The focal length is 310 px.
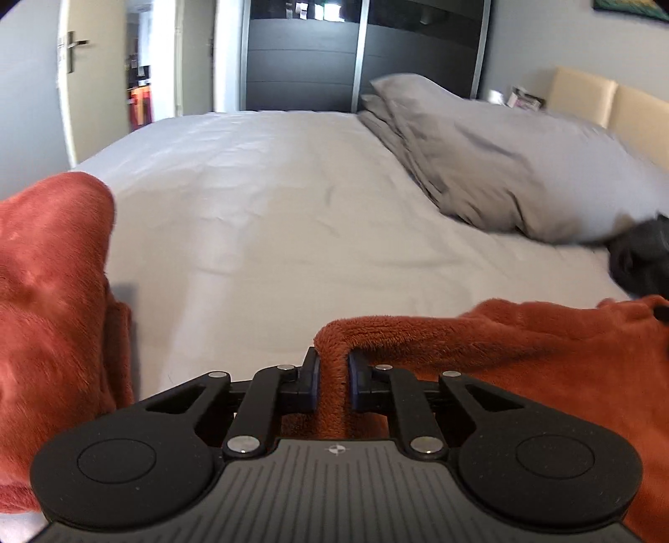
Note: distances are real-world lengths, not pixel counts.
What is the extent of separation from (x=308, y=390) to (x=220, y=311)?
7.27 inches

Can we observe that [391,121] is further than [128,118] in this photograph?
No

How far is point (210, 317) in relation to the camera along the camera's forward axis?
0.810 feet

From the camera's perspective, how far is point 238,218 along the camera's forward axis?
1.245 feet

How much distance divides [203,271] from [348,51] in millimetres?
2038

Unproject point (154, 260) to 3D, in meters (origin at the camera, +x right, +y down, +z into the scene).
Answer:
(-0.194, -0.020, 0.298)

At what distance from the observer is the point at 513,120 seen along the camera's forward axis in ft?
1.974

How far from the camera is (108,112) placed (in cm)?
137.9

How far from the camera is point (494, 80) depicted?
169.5 centimetres

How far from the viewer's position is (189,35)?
219.2 cm

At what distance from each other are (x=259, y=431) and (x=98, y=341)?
0.424 ft

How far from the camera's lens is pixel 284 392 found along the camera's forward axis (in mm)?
89

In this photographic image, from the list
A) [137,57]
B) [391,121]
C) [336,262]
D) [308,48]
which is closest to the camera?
[336,262]

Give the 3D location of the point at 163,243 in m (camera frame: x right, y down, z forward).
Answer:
(-0.199, -0.042, 0.323)

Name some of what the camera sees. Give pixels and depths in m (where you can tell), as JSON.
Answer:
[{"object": "open doorway", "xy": [142, 84], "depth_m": 2.394}, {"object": "large grey pillow", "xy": [502, 167], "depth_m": 0.477}, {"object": "beige headboard", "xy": [619, 109]}, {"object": "grey bed sheet", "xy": [293, 217], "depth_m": 0.394}, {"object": "rust-orange fleece garment", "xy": [523, 351]}, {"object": "dark wardrobe", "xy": [356, 54], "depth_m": 1.682}]

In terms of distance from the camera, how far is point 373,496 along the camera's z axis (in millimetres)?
45

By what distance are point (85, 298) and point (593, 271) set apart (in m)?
0.620

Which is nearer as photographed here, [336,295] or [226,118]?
[336,295]
